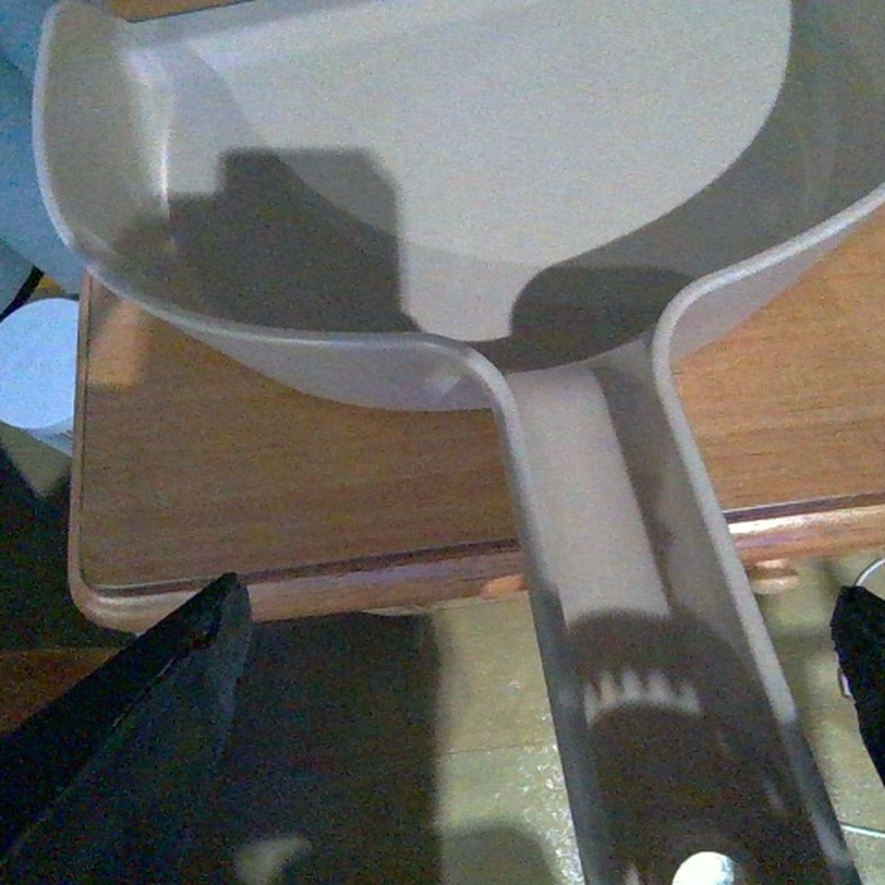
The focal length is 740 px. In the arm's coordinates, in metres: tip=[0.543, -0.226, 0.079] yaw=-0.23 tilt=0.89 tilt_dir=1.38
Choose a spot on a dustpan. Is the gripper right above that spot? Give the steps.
Dustpan: pixel (441, 150)
Spot straight below the gripper: (538, 607)
Error right in the picture ≈ -0.023 m
Error up in the picture ≈ 0.146 m
Picture right, in the arm's axes = (cos(yaw), sin(yaw)) = (cos(-0.23), sin(-0.23)) = (0.974, -0.228)
Picture up, in the arm's axes = (-sin(yaw), cos(yaw)) = (0.228, 0.974)
Move = error right × picture right + error up × picture up = -0.023 × (0.974, -0.228) + 0.146 × (0.228, 0.974) = (0.011, 0.147) m
New position = tip + move = (0.543, -0.226) + (0.011, 0.147) = (0.554, -0.079) m
Length of the move = √(0.011² + 0.147²) = 0.147 m
Lined up (within 0.02 m)? 0.147 ≥ 0.02, so no
